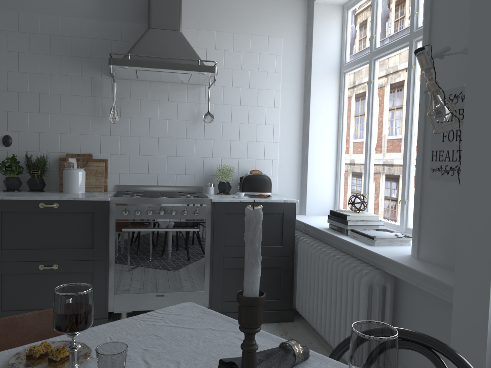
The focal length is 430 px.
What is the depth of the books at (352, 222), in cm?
321.6
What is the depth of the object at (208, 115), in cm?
386.1
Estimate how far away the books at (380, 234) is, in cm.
286.0
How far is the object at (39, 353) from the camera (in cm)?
103.7
